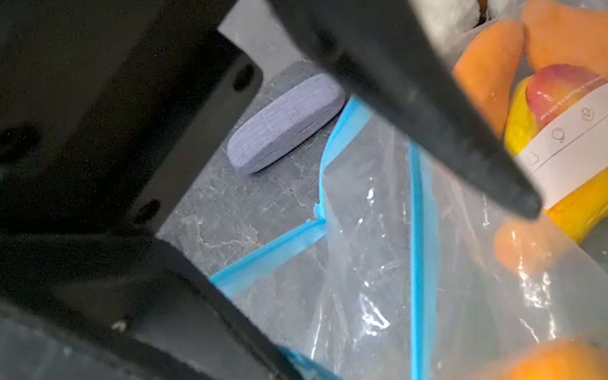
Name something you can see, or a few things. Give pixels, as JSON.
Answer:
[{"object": "blue zipper track", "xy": [422, 262]}]

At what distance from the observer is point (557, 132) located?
0.33 meters

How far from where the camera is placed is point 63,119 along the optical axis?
8.8cm

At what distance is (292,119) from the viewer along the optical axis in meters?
0.57

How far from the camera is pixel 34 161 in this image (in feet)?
0.29

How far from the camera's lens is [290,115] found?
58.0 cm

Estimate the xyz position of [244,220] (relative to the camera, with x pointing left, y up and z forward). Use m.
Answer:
(0.062, -0.035, 0.574)

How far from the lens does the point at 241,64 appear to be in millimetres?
121

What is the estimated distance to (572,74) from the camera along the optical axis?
1.116 feet

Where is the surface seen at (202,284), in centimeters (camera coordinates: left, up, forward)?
(2.4, -2.3, 12.6)

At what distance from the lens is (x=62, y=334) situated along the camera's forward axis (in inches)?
3.24
